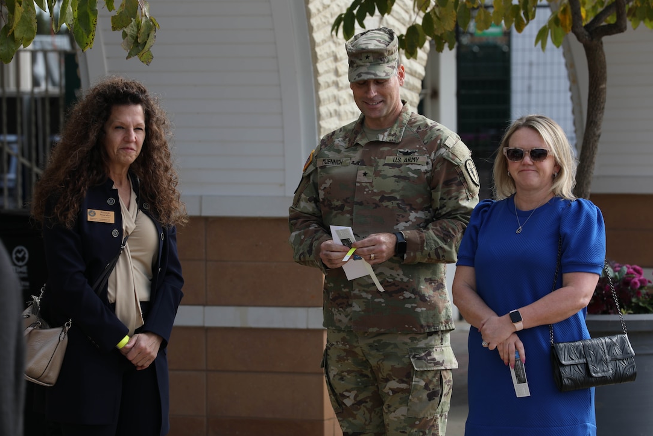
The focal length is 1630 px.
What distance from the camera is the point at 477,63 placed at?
19.1 meters

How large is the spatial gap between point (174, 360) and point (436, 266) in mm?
3972

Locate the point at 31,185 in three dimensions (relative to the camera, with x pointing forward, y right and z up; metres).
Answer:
(15.69, -2.84, 0.31)

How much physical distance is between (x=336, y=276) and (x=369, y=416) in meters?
0.60

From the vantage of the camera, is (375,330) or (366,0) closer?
(375,330)

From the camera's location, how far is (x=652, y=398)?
8.69m

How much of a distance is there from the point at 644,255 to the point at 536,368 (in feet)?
25.7

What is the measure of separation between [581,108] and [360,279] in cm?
729

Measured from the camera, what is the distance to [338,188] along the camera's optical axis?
6.76 metres

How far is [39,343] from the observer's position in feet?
20.1

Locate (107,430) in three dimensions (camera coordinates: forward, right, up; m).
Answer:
(6.20, -0.83, -0.81)

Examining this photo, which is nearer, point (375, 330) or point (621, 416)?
point (375, 330)

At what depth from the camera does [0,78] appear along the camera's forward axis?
14321 millimetres

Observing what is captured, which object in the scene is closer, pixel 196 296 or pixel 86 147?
pixel 86 147

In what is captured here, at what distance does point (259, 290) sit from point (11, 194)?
31.6 feet

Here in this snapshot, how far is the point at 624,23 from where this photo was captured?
8.73 m

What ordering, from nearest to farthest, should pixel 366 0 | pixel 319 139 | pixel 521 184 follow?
pixel 521 184 → pixel 366 0 → pixel 319 139

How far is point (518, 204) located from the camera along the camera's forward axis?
6004 millimetres

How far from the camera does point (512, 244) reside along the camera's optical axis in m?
5.75

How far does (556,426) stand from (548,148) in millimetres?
974

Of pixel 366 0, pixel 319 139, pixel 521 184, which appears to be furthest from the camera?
pixel 319 139

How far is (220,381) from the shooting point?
407 inches

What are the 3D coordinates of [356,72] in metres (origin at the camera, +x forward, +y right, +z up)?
(6.54, 0.12, 0.58)
